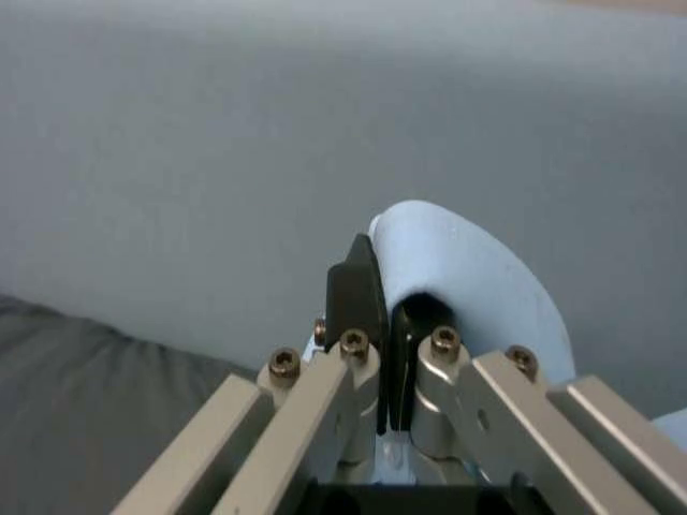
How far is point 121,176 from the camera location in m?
0.400

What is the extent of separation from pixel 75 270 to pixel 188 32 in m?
0.333

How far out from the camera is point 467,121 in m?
0.306

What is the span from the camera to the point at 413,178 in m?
0.339

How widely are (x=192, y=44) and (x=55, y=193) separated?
252 mm

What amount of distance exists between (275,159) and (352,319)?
0.907ft

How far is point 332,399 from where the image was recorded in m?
0.075

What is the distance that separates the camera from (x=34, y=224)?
0.455m

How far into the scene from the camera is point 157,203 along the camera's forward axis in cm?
41.1

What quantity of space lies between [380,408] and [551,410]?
0.160ft

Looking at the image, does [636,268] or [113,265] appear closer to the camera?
[636,268]

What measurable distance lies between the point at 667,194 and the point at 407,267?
0.323 metres

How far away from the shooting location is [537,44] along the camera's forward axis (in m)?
0.293

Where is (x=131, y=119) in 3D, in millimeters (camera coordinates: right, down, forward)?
(-220, -111, 364)

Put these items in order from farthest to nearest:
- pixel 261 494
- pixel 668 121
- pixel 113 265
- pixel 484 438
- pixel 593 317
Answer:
pixel 113 265
pixel 593 317
pixel 668 121
pixel 484 438
pixel 261 494

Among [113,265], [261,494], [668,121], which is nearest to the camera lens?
[261,494]

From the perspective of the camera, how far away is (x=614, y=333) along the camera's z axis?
36.9 centimetres

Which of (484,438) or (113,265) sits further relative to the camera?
(113,265)

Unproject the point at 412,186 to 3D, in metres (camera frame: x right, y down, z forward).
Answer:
(0.071, -0.054, 0.343)

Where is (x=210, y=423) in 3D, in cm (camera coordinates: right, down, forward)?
(-2.6, 2.4, 6.8)

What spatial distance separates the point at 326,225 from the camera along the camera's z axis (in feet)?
1.268

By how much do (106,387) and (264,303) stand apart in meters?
0.225

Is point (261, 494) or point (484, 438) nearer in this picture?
point (261, 494)
